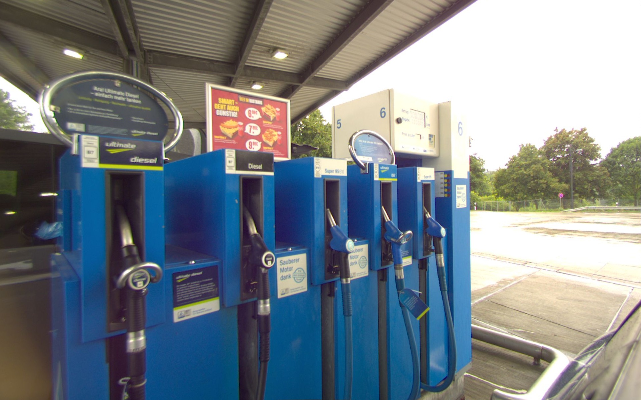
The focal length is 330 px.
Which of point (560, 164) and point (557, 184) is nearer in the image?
point (557, 184)

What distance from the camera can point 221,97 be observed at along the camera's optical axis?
148cm

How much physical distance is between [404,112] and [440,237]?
11.2m

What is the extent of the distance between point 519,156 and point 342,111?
57.7m

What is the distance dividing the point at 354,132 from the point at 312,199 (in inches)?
18.8

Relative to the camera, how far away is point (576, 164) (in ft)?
158

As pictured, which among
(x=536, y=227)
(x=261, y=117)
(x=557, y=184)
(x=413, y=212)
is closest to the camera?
(x=261, y=117)

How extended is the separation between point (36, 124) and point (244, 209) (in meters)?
1.19

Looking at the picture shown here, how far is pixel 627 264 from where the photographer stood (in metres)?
7.45

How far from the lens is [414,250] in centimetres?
948

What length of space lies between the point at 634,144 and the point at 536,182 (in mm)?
15246

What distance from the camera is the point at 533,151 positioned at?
50411 millimetres

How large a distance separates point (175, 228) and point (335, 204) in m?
1.12

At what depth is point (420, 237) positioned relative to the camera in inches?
405

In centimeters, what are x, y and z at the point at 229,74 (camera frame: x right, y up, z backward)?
(-39, 52, -147)

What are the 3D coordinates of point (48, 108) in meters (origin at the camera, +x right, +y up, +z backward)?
(-10.90, 3.46, -13.52)

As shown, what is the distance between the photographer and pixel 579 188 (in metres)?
50.5

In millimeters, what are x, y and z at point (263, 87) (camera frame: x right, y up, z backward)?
(-214, 428, -1358)

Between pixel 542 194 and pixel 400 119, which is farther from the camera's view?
pixel 542 194

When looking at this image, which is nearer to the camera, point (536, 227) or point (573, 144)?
point (536, 227)

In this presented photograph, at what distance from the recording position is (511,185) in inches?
2066

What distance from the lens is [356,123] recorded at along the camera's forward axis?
2.17m

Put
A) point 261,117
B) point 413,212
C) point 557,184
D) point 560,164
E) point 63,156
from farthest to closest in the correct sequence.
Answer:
1. point 560,164
2. point 557,184
3. point 413,212
4. point 63,156
5. point 261,117
